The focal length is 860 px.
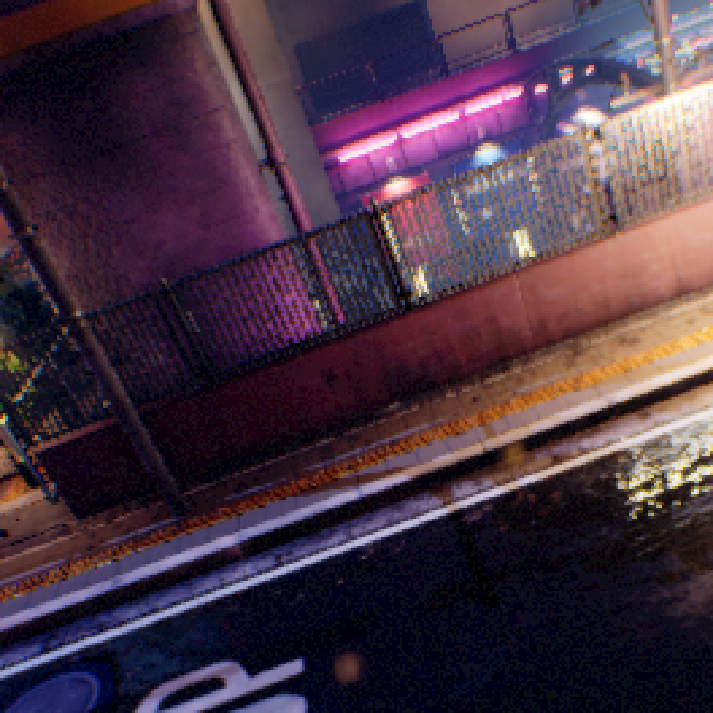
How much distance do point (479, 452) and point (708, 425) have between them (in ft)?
7.55

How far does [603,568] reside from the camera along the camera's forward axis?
265 inches

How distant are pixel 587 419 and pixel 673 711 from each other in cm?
414

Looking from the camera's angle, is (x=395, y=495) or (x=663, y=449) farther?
(x=395, y=495)

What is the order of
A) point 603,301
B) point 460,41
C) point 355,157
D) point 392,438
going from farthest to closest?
point 460,41 > point 355,157 > point 603,301 > point 392,438

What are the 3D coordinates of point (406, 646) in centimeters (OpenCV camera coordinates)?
(40, 237, 671)

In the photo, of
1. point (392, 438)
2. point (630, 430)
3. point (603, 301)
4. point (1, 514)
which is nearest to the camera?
point (630, 430)

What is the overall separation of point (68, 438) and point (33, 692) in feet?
11.1

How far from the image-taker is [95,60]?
11050 millimetres

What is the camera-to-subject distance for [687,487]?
290 inches

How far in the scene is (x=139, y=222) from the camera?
11.6m

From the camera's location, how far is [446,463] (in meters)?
8.96

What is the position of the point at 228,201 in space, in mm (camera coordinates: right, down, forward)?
(-1524, -1768, 11592)

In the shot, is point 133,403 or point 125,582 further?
point 133,403

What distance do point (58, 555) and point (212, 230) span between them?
4423 millimetres

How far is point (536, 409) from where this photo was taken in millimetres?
9383

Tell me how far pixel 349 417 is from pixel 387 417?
1.62ft

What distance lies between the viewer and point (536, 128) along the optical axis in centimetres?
3199

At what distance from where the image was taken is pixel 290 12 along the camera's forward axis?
5125 centimetres

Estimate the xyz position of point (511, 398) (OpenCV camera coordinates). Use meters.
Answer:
(1.79, 0.53, 9.85)

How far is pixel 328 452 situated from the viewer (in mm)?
10262

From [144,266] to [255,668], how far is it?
6.12 m

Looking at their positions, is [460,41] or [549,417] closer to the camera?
[549,417]
